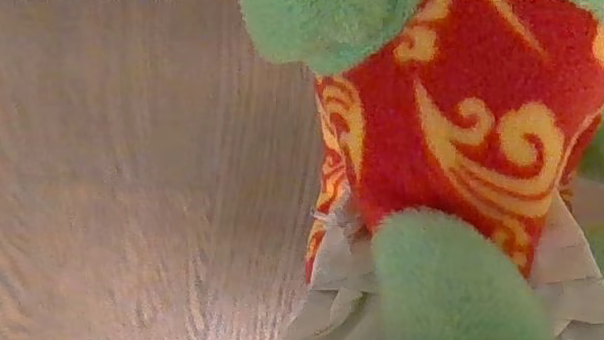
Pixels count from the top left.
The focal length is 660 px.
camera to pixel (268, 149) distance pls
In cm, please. Somewhere near 51.4 centimetres.
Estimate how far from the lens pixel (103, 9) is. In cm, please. Estimated at 47.3 centimetres.
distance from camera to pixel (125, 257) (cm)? It's roughly 52.1 centimetres from the lens.
